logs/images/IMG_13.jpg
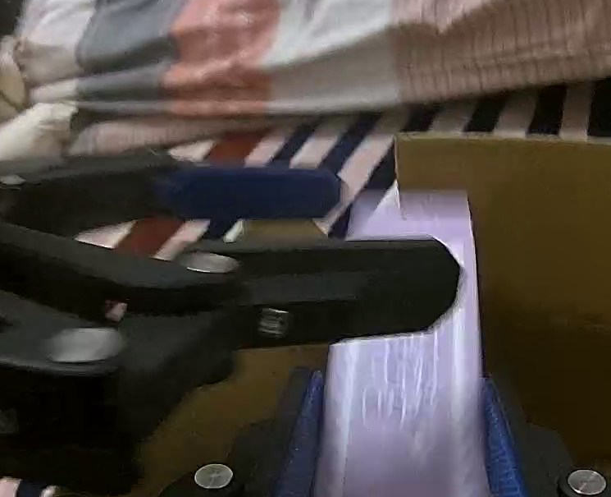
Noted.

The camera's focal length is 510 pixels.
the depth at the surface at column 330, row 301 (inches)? 3.3 in.
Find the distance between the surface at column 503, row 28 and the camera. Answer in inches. 16.7 in.
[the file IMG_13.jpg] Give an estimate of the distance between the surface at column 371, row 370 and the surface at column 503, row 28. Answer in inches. 17.0 in.
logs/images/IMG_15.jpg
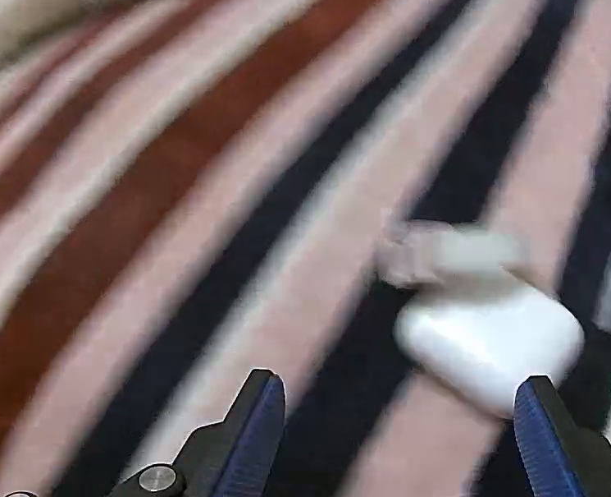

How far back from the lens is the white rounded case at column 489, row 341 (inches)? 5.5 in.
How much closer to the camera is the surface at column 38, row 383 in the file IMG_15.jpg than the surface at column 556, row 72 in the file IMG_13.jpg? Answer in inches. 8.6 in.
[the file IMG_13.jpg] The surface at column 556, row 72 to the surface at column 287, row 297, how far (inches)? 17.7 in.
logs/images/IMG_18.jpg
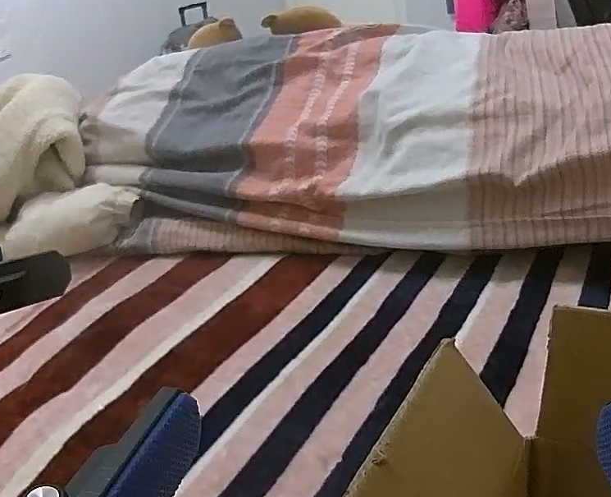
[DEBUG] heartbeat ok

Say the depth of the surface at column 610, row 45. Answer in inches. 19.7 in.
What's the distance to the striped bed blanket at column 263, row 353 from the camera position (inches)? 20.0 in.
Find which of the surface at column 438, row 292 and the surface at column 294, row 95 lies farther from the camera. The surface at column 294, row 95.
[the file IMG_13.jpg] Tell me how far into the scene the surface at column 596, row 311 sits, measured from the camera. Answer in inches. 6.5 in.
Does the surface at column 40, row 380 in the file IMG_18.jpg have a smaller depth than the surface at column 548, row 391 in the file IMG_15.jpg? No.
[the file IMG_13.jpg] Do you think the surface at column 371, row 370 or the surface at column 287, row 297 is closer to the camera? The surface at column 287, row 297.
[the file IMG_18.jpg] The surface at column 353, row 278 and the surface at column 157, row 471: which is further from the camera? The surface at column 353, row 278.
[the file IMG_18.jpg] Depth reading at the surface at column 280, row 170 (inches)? 26.7 in.
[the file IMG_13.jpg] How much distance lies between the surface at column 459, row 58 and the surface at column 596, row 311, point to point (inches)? 14.5 in.
